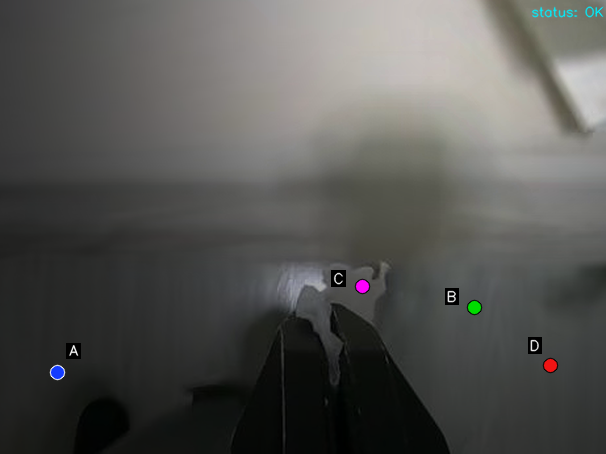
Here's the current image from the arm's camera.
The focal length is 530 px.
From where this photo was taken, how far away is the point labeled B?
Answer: The camera is 68.5 cm from the point labeled B.
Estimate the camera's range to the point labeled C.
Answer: Close to 11.8 cm.
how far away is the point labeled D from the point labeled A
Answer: Just about 61.4 cm.
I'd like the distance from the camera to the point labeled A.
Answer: 62.4 cm, roughly.
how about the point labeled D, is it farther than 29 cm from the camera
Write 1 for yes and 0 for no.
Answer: 1
